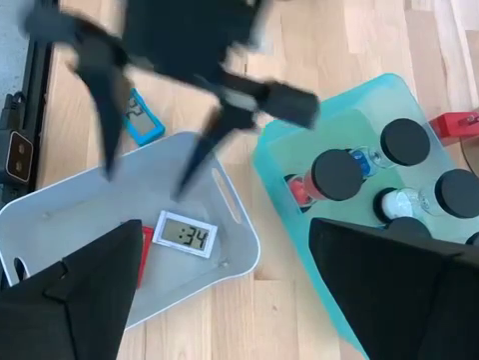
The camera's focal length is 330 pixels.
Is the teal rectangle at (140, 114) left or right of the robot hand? Left
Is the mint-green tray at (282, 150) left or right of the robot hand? Right
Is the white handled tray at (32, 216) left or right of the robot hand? Left
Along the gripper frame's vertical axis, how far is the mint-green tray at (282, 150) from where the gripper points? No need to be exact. Down 5 cm
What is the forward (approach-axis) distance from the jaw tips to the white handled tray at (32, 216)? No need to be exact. About 18 cm
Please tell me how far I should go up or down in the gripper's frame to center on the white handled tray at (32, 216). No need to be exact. Down 9 cm
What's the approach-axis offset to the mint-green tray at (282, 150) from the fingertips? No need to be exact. About 28 cm
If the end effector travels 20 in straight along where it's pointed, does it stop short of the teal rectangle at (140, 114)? No
